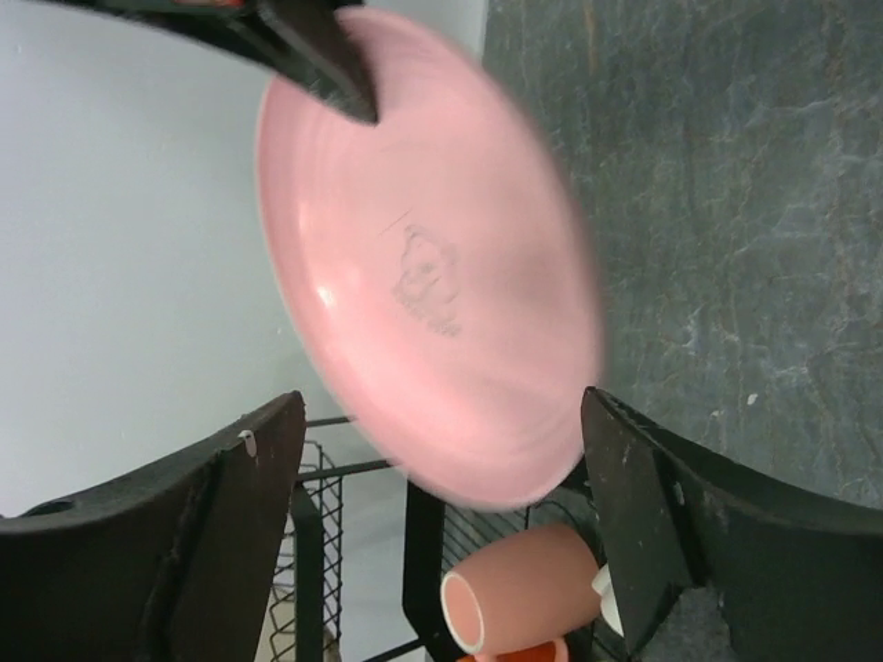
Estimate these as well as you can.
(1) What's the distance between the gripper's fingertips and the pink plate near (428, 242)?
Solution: Roughly 97 millimetres
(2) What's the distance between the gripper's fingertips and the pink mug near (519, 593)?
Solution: Roughly 293 millimetres
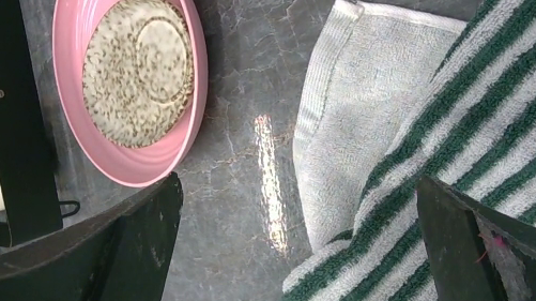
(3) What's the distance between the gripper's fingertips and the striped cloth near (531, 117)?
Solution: Roughly 109 millimetres
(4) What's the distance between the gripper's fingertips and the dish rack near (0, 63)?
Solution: Roughly 405 millimetres
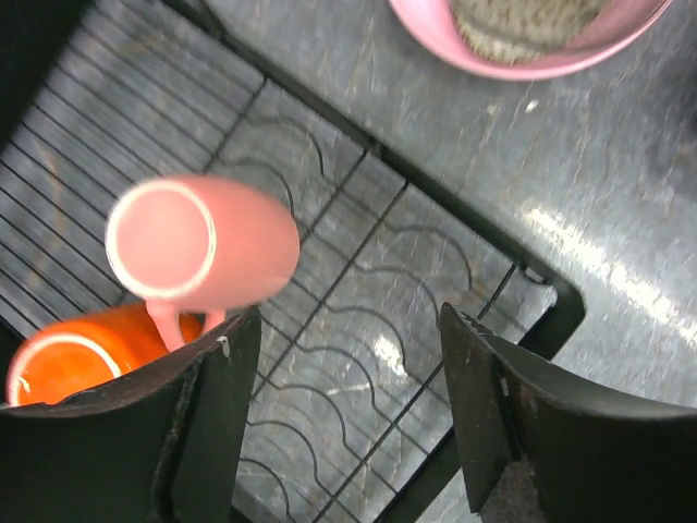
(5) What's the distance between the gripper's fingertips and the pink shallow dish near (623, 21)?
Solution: Roughly 269 millimetres
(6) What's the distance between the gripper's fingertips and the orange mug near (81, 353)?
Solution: Roughly 171 millimetres
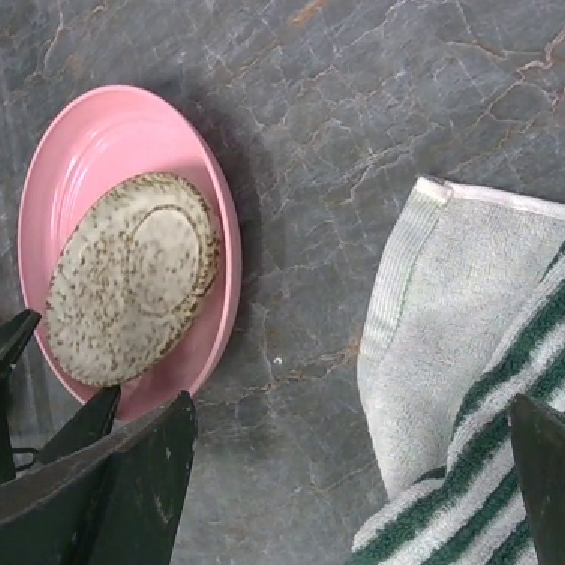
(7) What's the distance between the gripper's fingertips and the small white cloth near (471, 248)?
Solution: Roughly 126 millimetres
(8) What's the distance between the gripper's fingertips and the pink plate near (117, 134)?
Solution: Roughly 294 millimetres
